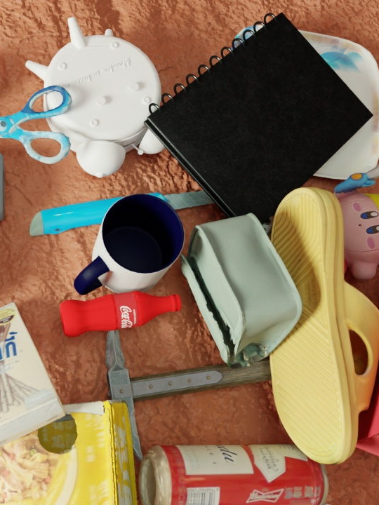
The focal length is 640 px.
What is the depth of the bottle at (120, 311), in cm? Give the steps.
Endpoints: (61, 318), (181, 302)
Real size ≈ 12.0 cm
Size in pixels = √((181 − 61)² + (318 − 302)²) = 121 px
Depth = focal length × real size / size in pixels = 640 × 12.0 / 121 = 63.5 cm
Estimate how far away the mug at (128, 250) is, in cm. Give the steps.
Endpoints: (77, 292), (175, 210)
Real size ≈ 12.6 cm
Size in pixels = √((175 − 77)² + (292 − 210)²) = 128 px
Depth = focal length × real size / size in pixels = 640 × 12.6 / 128 = 63.0 cm
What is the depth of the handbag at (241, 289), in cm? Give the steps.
Endpoints: (206, 223), (268, 355)
Real size ≈ 14.2 cm
Size in pixels = √((268 − 206)² + (355 − 223)²) = 146 px
Depth = focal length × real size / size in pixels = 640 × 14.2 / 146 = 62.2 cm
